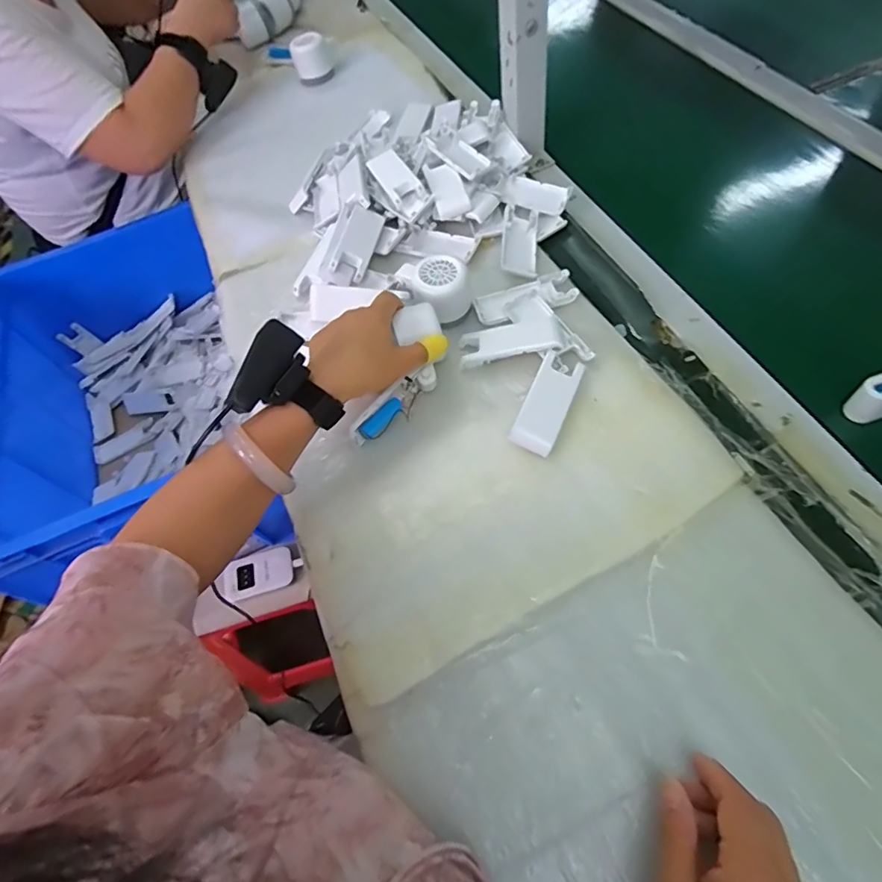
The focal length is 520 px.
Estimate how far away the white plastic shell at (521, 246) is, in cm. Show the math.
Edge pixels: (514, 206), (513, 275)
Real size ~ 7.6 cm
Apparent size = sqrt((514 - 513)**2 + (275 - 206)**2) = 69 px
Distance from the camera = focal length * real size / apparent size = 520 * 7.6 / 69 = 57.3 cm
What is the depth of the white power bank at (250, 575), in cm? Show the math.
Edge pixels: (218, 587), (293, 562)
Real size ~ 10.8 cm
Apparent size = sqrt((293 - 218)**2 + (587 - 562)**2) = 79 px
Distance from the camera = focal length * real size / apparent size = 520 * 10.8 / 79 = 71.1 cm
